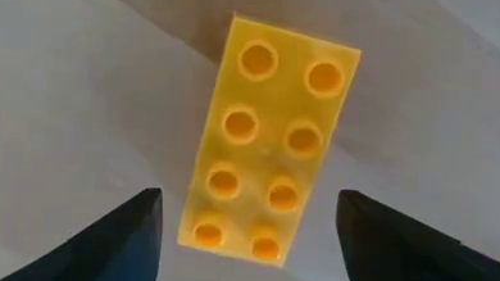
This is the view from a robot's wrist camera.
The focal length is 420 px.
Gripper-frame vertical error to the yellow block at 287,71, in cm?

up 3.3 centimetres

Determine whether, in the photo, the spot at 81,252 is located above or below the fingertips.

below

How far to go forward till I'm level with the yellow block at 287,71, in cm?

0.8 centimetres

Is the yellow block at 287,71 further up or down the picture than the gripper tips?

up

